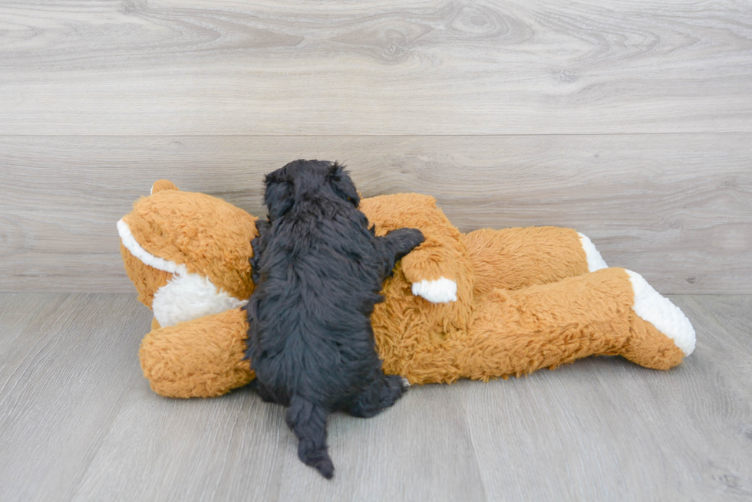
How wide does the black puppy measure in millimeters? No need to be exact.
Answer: It measures about 135 millimeters.
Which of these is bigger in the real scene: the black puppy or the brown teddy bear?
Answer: The brown teddy bear comes out bigger.
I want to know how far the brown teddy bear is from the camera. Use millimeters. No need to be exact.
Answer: It's roughly 778 millimeters from the lens.
